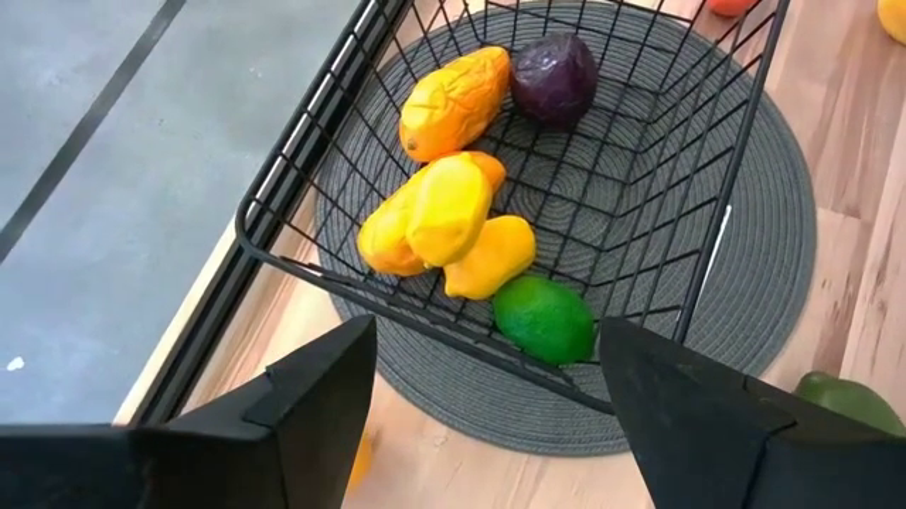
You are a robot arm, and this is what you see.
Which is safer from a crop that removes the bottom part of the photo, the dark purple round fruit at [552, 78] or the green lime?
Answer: the dark purple round fruit
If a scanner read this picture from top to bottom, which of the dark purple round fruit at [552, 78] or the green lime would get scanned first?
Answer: the dark purple round fruit
